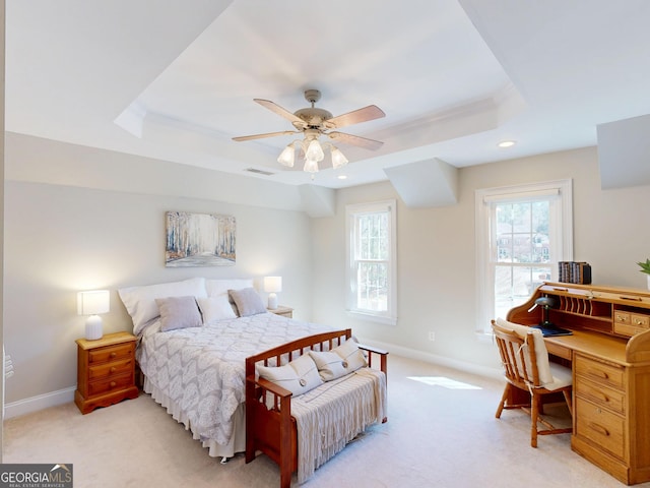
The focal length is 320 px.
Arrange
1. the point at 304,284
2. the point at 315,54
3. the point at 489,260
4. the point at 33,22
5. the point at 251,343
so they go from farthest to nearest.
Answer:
the point at 304,284, the point at 489,260, the point at 251,343, the point at 315,54, the point at 33,22

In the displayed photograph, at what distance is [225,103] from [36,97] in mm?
1205

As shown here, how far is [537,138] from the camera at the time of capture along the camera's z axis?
2898 mm

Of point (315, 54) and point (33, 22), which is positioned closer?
point (33, 22)

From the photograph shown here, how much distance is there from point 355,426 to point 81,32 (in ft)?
9.44

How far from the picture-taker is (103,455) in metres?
2.34

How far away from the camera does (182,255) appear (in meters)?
4.09

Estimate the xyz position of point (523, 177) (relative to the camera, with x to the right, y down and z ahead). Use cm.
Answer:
(216, -72, 348)

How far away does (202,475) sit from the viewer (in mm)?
2156

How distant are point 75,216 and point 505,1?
3.91 m

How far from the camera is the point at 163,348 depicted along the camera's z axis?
301 cm

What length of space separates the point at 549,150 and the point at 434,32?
2.24 meters

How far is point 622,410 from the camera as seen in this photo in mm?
2076

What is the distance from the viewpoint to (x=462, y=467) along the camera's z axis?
223 centimetres

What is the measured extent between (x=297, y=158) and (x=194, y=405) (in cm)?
282

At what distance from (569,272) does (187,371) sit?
3.50 m

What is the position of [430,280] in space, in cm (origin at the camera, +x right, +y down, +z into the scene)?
(139, 48, 425)

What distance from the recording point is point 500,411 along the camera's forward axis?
2.83 meters

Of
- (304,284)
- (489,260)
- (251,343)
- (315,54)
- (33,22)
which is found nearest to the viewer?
(33,22)

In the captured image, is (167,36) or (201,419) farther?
(201,419)

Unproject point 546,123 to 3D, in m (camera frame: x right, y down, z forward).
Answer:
(1.76, -0.95, 2.54)

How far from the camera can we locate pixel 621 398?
2.08 meters

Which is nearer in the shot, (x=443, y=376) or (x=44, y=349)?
(x=44, y=349)
